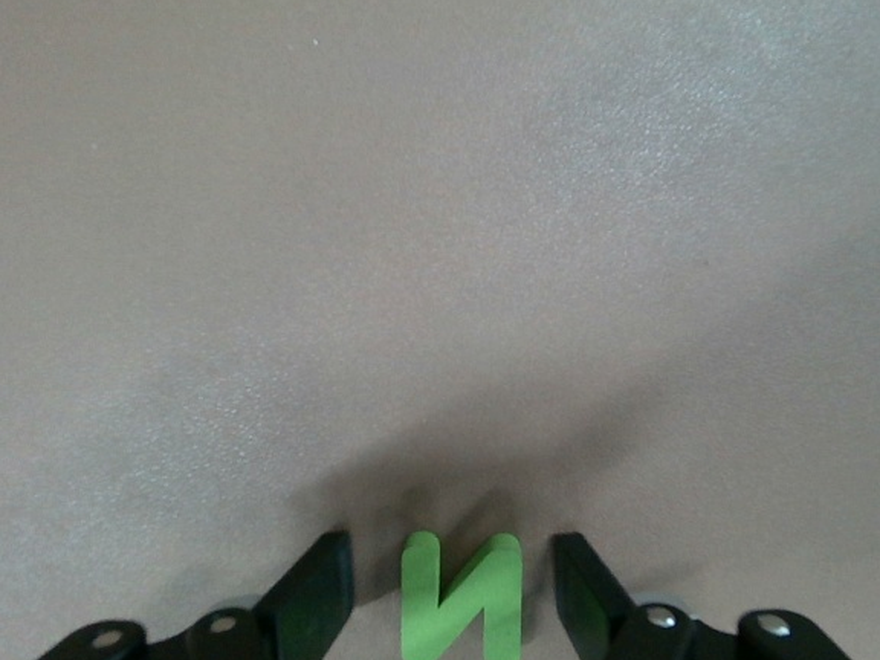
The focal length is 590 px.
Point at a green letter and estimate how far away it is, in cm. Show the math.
Location: (486, 587)
Edges: (403, 600), (520, 602)
Size in pixels = sqrt((520 - 403)^2 + (602 - 600)^2) = 117 px
True size ≈ 2.9 cm
Depth = focal length * true size / size in pixels = 590 * 2.9 / 117 = 14.6 cm
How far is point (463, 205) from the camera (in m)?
0.14
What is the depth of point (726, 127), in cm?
14.1
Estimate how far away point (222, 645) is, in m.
0.10
